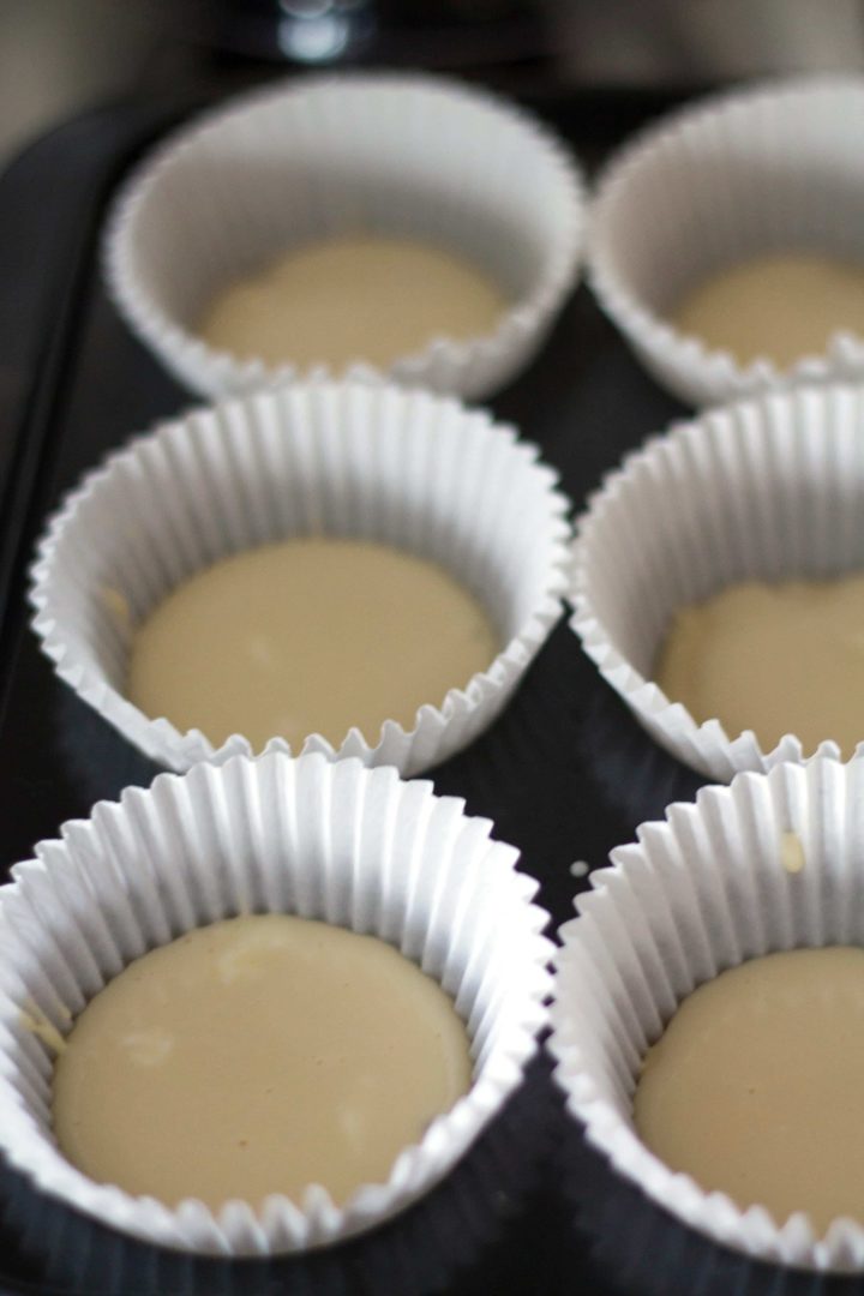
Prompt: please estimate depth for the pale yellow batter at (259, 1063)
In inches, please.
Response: 12.8

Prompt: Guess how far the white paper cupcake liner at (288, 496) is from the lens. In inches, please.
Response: 15.5

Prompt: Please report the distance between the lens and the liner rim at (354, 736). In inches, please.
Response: 13.1

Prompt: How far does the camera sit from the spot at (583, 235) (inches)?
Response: 16.2

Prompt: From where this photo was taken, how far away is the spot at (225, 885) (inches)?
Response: 13.3

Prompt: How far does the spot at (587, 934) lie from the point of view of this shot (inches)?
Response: 12.4

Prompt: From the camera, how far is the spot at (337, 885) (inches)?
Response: 13.3

